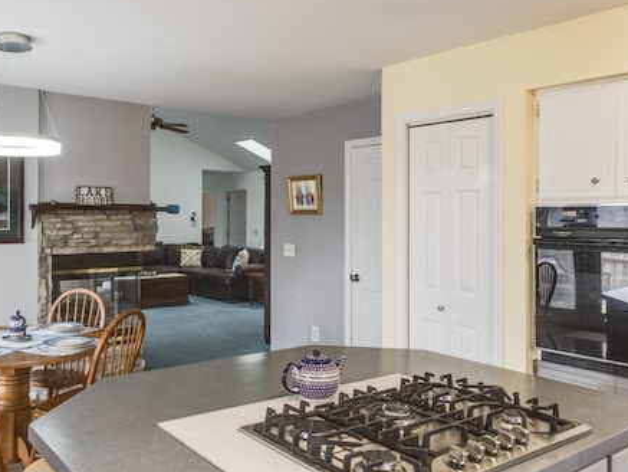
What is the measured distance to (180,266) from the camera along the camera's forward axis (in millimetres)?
10425

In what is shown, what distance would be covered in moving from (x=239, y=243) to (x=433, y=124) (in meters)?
9.57

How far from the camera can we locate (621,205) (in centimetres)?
289

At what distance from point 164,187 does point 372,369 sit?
975 cm

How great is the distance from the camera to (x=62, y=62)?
3.58 m

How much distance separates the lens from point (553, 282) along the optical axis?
3.13 m

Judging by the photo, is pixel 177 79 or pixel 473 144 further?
pixel 177 79

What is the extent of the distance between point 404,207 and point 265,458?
8.91 ft

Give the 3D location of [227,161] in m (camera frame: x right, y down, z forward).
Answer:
(-1.81, -1.55, 12.06)

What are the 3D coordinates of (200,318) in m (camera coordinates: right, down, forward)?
(-1.58, 1.14, 8.01)

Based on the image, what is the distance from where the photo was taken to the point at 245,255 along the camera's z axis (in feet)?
32.5

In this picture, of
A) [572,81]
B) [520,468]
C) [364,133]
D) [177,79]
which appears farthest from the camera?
[364,133]

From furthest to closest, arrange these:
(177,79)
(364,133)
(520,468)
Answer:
1. (364,133)
2. (177,79)
3. (520,468)

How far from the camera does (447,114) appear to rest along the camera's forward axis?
11.7 ft

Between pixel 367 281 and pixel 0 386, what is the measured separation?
9.69ft

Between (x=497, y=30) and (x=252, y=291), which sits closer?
(x=497, y=30)

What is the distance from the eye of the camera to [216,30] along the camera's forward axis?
10.1ft

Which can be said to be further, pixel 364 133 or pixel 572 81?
pixel 364 133

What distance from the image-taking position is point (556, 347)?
3145 millimetres

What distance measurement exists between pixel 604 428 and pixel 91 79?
375 centimetres

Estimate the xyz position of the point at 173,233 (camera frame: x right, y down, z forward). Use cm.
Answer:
(-282, -4, 1147)

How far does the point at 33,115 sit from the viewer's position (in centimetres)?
433

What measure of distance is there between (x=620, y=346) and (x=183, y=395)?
7.03 ft
